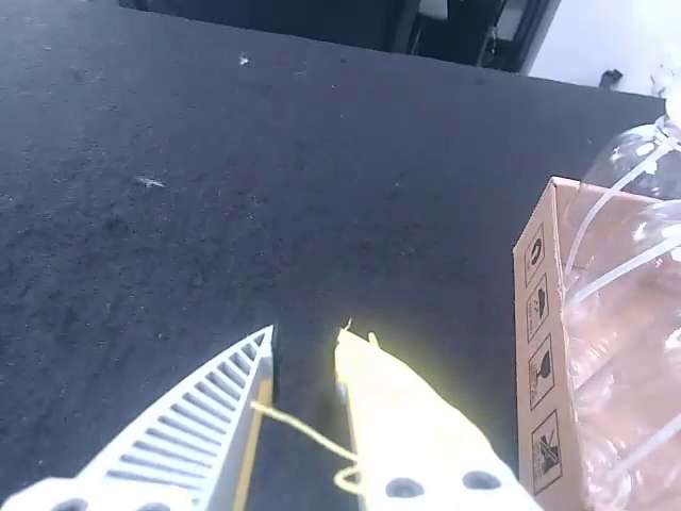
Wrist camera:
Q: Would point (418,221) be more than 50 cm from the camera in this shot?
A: Nope.
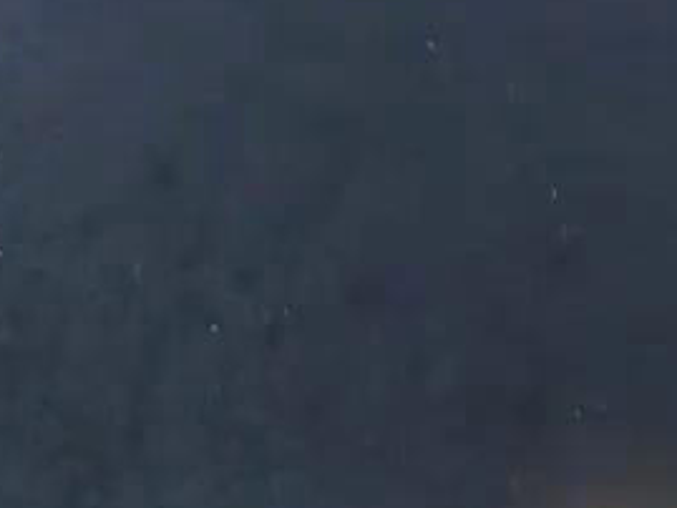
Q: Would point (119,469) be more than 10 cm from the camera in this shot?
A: Yep.
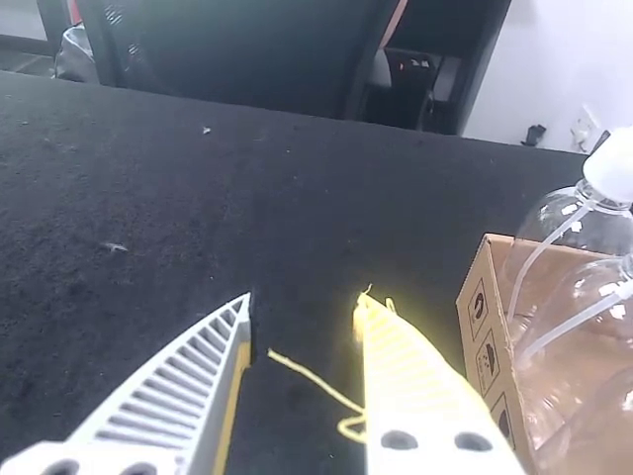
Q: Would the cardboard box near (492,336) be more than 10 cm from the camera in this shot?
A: Yep.
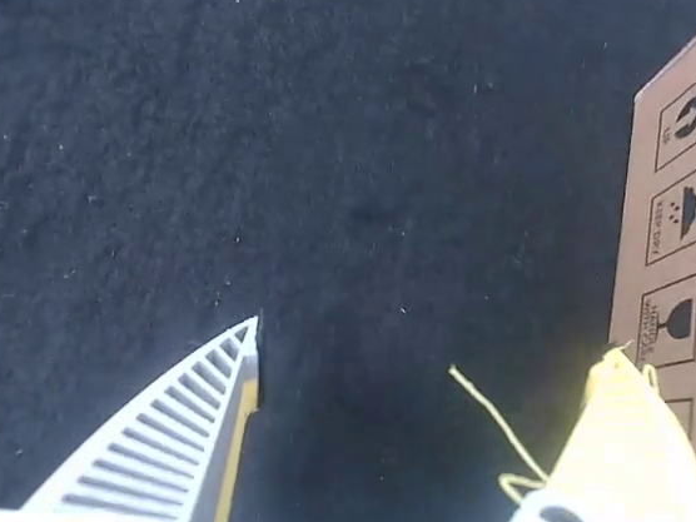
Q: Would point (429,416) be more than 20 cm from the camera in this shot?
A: Nope.
